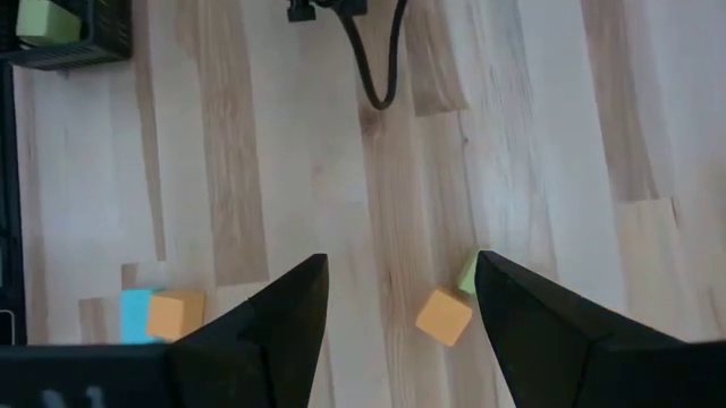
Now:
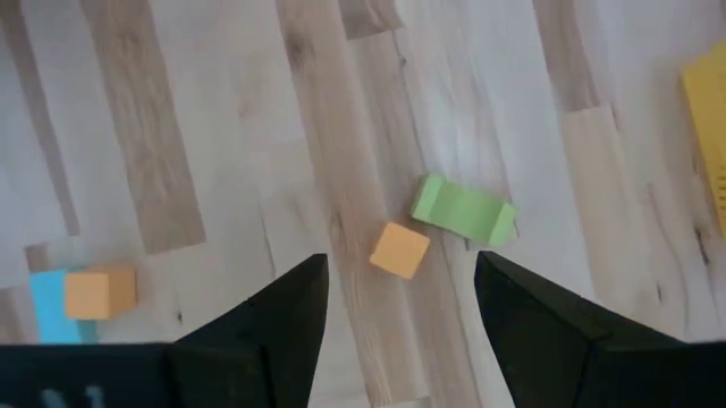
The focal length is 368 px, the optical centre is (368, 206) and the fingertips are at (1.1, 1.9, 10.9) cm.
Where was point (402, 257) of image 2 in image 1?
[445, 326]
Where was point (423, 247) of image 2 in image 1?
[466, 318]
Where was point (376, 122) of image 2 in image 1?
[433, 194]
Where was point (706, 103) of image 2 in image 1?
out of view
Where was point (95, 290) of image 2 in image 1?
[172, 312]
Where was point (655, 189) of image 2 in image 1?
[715, 295]
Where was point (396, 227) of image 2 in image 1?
[442, 295]
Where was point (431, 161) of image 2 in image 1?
[482, 236]
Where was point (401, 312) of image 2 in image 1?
[439, 375]
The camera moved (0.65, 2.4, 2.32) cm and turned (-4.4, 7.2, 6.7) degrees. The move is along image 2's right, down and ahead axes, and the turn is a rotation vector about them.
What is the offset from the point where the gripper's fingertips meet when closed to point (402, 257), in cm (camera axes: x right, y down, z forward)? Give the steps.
Same point in image 1: (445, 326)
Lens distortion: small
Without the rotation = (445, 326) rotated by (4.4, -7.2, -6.7) degrees = (408, 287)
Shift in y = 287 − 257 = 30 px
Pixels from centre = 287 − 206 = 81 px
Depth = (focal length × move down − pixels from centre × move ahead) ÷ shift = (368 × 2.4 − 81 × 2.32) ÷ 30 = (883.2 − 187.92) ÷ 30 = 695.28 ÷ 30 = 23.2 cm
Right of the camera = (x − centre x) × depth ÷ focal length = (402 − 368) × 23.2 ÷ 368 = 2.1 cm
Down from the camera = (y − centre y) × depth ÷ focal length = (257 − 206) × 23.2 ÷ 368 = 3.2 cm
Offset = (right, down, depth) − fingertips = (2.1, 3.2, 23.2) − (1.1, 1.9, 10.9) = (1.0, 1.3, 12.3) cm
Between the fingers? no
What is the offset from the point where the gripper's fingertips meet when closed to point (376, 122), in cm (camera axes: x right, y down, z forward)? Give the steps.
Same point in image 1: (433, 194)
Lens distortion: small
Without the rotation = (433, 194) rotated by (4.4, -7.2, -6.7) degrees = (383, 161)
Shift in y = 161 − 122 = 39 px
Pixels from centre = 161 − 206 = -45 px
Depth = (focal length × move down − pixels from centre × move ahead) ÷ shift = (368 × 2.4 − (-45) × 2.32) ÷ 39 = (883.2 − (-104.4)) ÷ 39 = 987.6 ÷ 39 = 25.3 cm
Right of the camera = (x − centre x) × depth ÷ focal length = (376 − 368) × 25.3 ÷ 368 = 0.6 cm
Down from the camera = (y − centre y) × depth ÷ focal length = (122 − 206) × 25.3 ÷ 368 = -5.8 cm
Offset = (right, down, depth) − fingertips = (0.6, -5.8, 25.3) − (1.1, 1.9, 10.9) = (-0.5, -7.7, 14.4) cm
Between the fingers? no
